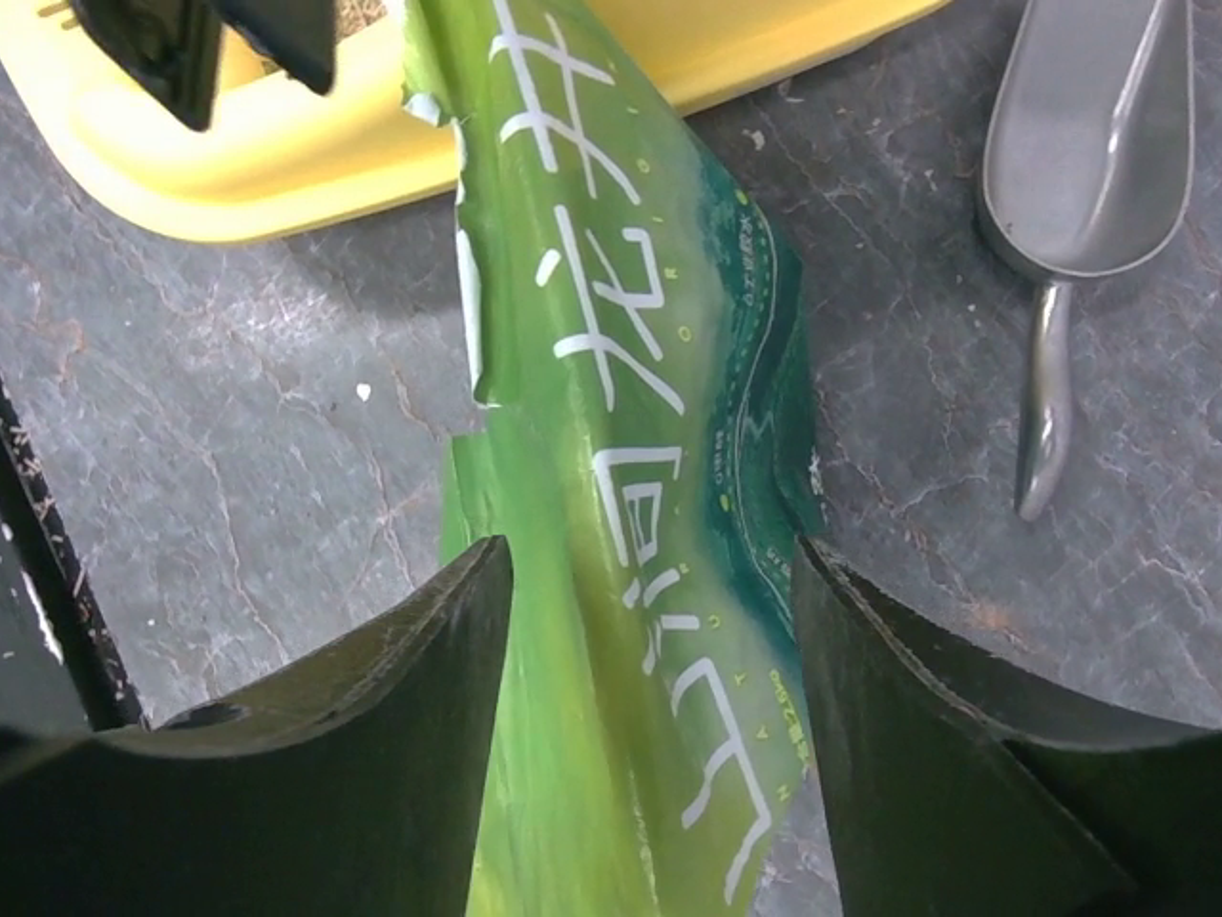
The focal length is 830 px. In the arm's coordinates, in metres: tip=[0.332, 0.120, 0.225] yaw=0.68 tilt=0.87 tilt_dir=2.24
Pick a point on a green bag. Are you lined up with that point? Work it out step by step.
Green bag: pixel (638, 457)
Spot straight below the gripper: (650, 551)
Gap right in the image ≈ -0.003 m
Gap up in the image ≈ 0.018 m
Image right, in the arm's axes = (cos(yaw), sin(yaw)) = (cos(0.68), sin(0.68)) = (0.778, 0.629)
Image up, in the arm's axes = (-sin(yaw), cos(yaw)) = (-0.629, 0.778)
Move = gap right × image right + gap up × image up = -0.003 × (0.778, 0.629) + 0.018 × (-0.629, 0.778) = (-0.014, 0.012) m
New position = tip + move = (0.332, 0.120) + (-0.014, 0.012) = (0.318, 0.132) m
Distance to move = √((-0.014)² + 0.012²) = 0.018 m
Lined up (within 0.02 m)? 0.018 < 0.02, so yes
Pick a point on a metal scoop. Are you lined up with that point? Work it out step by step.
Metal scoop: pixel (1089, 148)
Spot straight below the gripper: (650, 551)
Gap right in the image ≈ 0.189 m
Gap up in the image ≈ 0.147 m
Image right, in the arm's axes = (cos(yaw), sin(yaw)) = (cos(0.68), sin(0.68)) = (0.778, 0.629)
Image up, in the arm's axes = (-sin(yaw), cos(yaw)) = (-0.629, 0.778)
Move = gap right × image right + gap up × image up = 0.189 × (0.778, 0.629) + 0.147 × (-0.629, 0.778) = (0.055, 0.233) m
New position = tip + move = (0.332, 0.120) + (0.055, 0.233) = (0.387, 0.353) m
Distance to move = √(0.055² + 0.233²) = 0.239 m
Lined up (within 0.02 m)? 0.239 ≥ 0.02, so no
